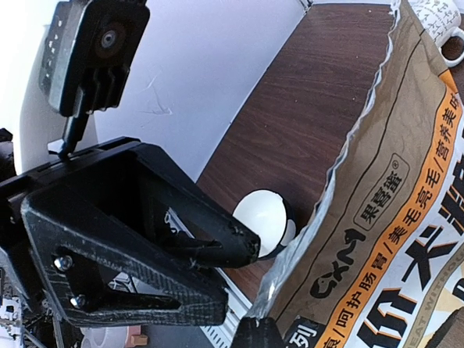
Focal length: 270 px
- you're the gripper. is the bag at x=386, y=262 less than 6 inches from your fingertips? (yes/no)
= Yes.
